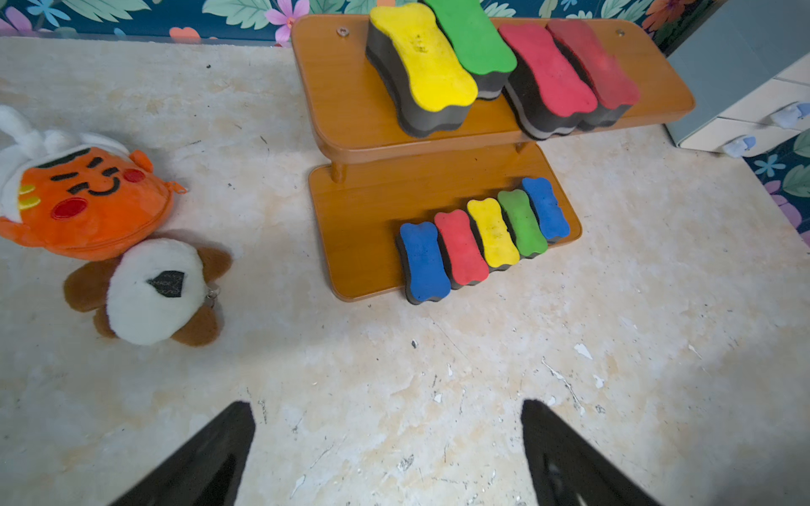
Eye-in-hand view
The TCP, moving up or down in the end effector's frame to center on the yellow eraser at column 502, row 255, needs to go 36 mm down.
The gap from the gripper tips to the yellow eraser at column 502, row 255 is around 214 mm.
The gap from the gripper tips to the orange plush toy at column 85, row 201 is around 245 mm.
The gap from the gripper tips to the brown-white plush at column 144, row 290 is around 204 mm.
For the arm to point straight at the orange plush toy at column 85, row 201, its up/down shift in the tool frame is 32 mm up.
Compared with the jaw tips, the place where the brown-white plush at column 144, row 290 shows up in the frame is higher.
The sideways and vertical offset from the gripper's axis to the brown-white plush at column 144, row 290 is 174 mm to the left and 23 mm down.
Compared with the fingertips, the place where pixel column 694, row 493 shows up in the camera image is lower.
